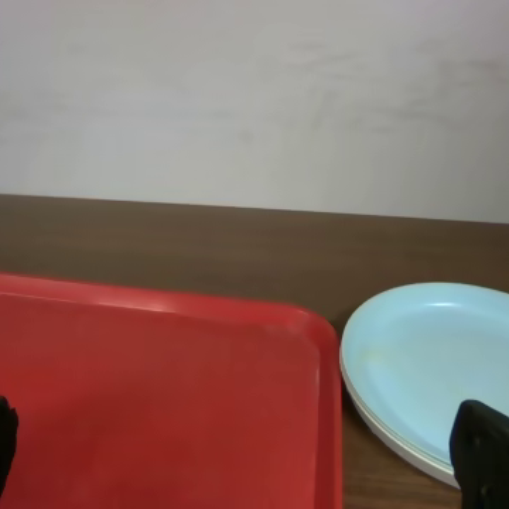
Tool tip moves 0.11 m along its heading. Still short of the red tray @ [170, 388] afterwards?

Yes

State the lateral offset of the plate @ [450, 344] with respect to the gripper tips. In meters, please.

0.174 right

Along the approach direction, how far must the gripper still advance to reach the plate @ [450, 344] in meters? Just the number.

0.231

need to line the fingers up with the red tray @ [170, 388], which way, left or right?

left

